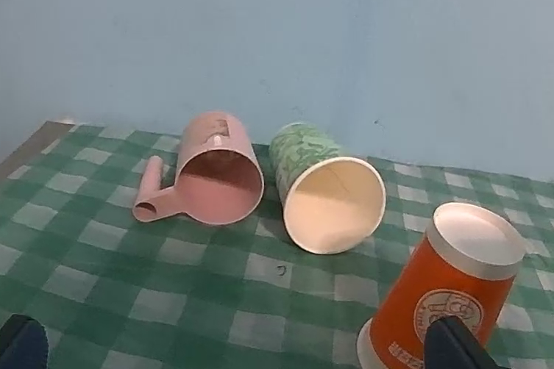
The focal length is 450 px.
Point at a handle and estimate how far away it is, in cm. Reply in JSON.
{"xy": [152, 205], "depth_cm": 38.3}
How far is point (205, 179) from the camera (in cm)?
40.9
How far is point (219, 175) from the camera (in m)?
0.415
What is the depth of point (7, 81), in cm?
53.8
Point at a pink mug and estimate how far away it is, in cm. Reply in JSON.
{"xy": [218, 185], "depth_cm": 41.0}
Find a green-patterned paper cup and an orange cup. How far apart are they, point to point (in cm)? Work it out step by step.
Green-patterned paper cup: pixel (332, 195), depth ≈ 39.5 cm
Orange cup: pixel (466, 259), depth ≈ 20.7 cm
Gap in the image plane ≈ 4.3 cm
Depth gap = 39.5 - 20.7 = 18.8 cm
Total distance = √(gap in the image plane² + depth gap²) = √(4.3² + 18.8²) = 19.3 cm
